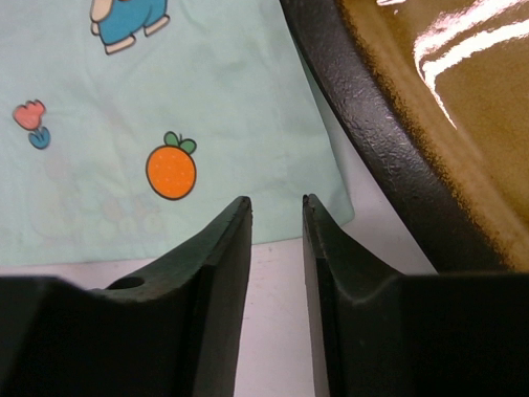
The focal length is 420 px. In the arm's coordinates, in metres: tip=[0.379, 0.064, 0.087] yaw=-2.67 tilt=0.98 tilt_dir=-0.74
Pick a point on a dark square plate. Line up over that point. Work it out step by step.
Dark square plate: pixel (478, 84)
Going straight down, the gripper lands at: (339, 191)
Gap right in the image ~ 0.064 m
Gap up in the image ~ 0.045 m
Image right, in the arm's axes = (cos(yaw), sin(yaw)) = (cos(-2.67), sin(-2.67)) = (-0.891, -0.454)
Image up, in the arm's axes = (-sin(yaw), cos(yaw)) = (0.454, -0.891)
Move = gap right * image right + gap up * image up = 0.064 * (-0.891, -0.454) + 0.045 * (0.454, -0.891) = (-0.037, -0.069) m
New position = tip + move = (0.379, 0.064) + (-0.037, -0.069) = (0.342, -0.005) m
Length of the move = sqrt((-0.037)**2 + (-0.069)**2) = 0.078 m
Lined up before moving (within 0.02 m)? 0.078 >= 0.02, so no
